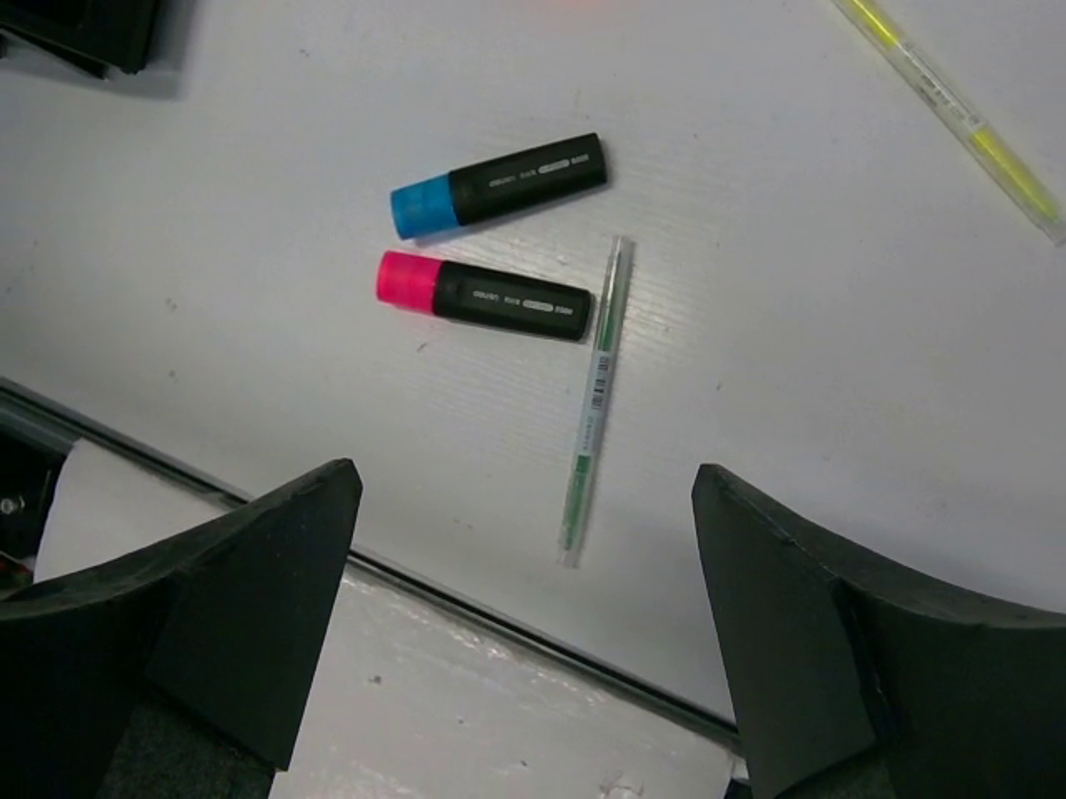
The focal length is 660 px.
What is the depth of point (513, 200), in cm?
30.3
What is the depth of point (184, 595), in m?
0.081
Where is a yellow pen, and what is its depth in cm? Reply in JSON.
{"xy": [1016, 178], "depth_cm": 25.4}
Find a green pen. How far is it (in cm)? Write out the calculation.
Location: (620, 267)
Edge pixels: (567, 566), (624, 237)
Span in the image = sqrt((624 - 567)**2 + (566 - 237)**2) = 334 px
Actual span ~ 15.4 cm
Depth = focal length * actual span / span in the image = 660 * 15.4 / 334 = 30.4 cm
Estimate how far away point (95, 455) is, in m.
0.382
